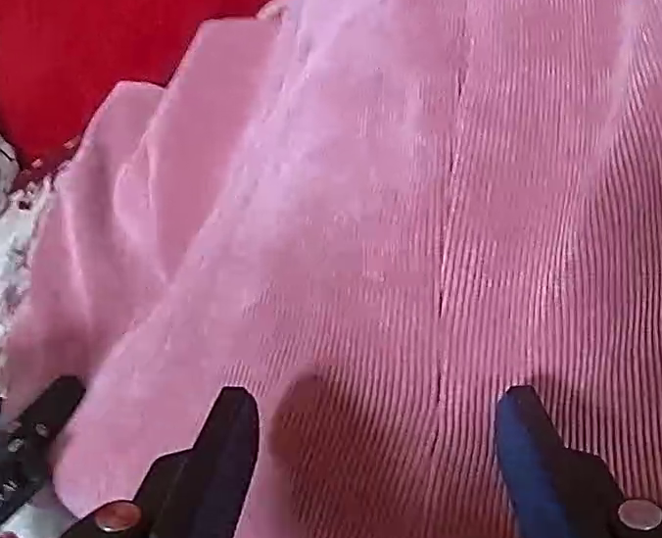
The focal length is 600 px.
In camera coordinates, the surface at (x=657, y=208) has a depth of 11.8 cm.
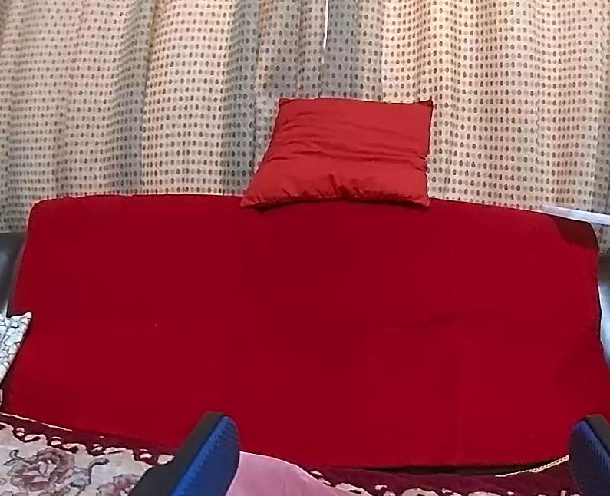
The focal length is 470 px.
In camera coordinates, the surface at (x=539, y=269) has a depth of 87.4 cm.
